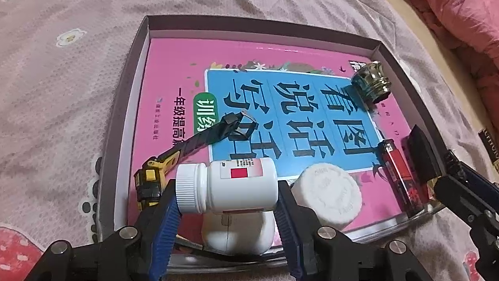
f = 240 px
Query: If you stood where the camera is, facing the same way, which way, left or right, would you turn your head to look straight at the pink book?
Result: left
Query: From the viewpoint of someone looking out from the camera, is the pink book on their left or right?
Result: left
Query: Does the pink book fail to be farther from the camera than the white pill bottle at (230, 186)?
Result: no
